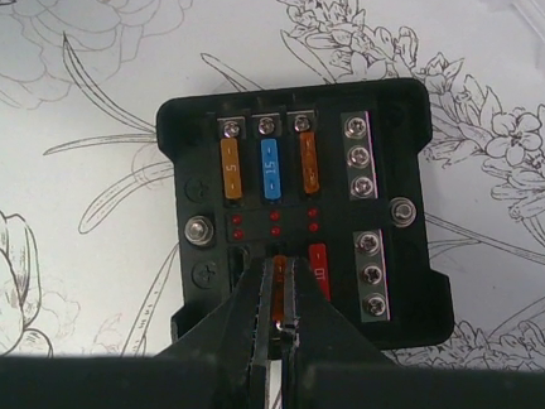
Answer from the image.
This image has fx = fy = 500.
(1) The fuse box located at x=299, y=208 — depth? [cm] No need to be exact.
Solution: Roughly 16 centimetres.
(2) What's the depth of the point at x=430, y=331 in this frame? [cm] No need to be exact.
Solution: It's 15 centimetres away.
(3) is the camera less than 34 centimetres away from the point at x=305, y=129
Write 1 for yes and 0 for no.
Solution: 1
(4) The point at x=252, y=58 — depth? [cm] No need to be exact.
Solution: Looks like 19 centimetres.
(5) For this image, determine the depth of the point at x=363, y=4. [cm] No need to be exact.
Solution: Depth: 19 centimetres.
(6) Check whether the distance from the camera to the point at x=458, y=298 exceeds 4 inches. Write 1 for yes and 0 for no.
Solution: 1
